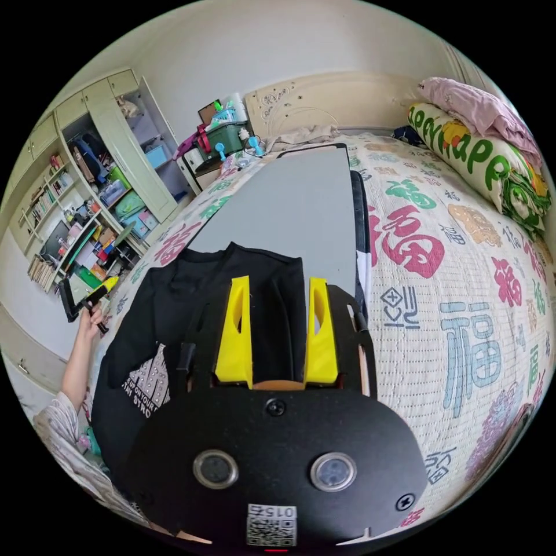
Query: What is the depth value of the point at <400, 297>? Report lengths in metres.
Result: The camera is 0.273 meters from the point at <400, 297>.
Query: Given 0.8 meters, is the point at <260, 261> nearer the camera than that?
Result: yes
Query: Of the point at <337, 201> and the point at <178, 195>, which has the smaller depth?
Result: I'd say the point at <337, 201>.
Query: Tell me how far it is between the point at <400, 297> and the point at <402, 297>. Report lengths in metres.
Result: approx 0.006 meters
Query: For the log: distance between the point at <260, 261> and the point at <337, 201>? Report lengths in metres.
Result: Straight line: 0.337 meters.
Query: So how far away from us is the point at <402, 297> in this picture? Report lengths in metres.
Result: I'd estimate 0.272 meters.
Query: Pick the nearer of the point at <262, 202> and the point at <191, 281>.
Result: The nearer one is the point at <191, 281>.
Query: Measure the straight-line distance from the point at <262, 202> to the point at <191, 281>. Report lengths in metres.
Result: About 0.427 meters apart.
